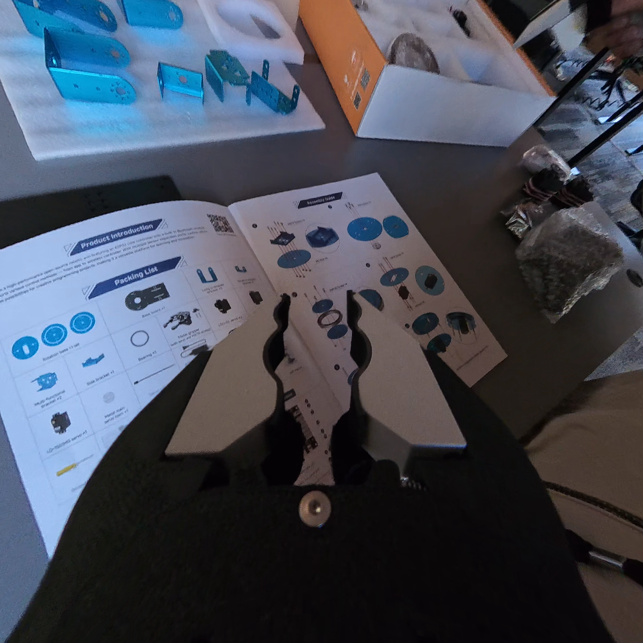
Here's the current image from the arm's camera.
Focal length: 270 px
As for the spot at pixel (233, 8) and the spot at pixel (504, 354), the farther away is the spot at pixel (233, 8).
By my estimate, the spot at pixel (520, 377) is 31.0 cm from the camera.
The spot at pixel (341, 26) lies at roughly 35.4 cm from the camera.
By my estimate, the spot at pixel (8, 260) is 19.8 cm from the camera.
Of the spot at pixel (131, 229) and the spot at pixel (625, 376), the one sitting further away is the spot at pixel (625, 376).
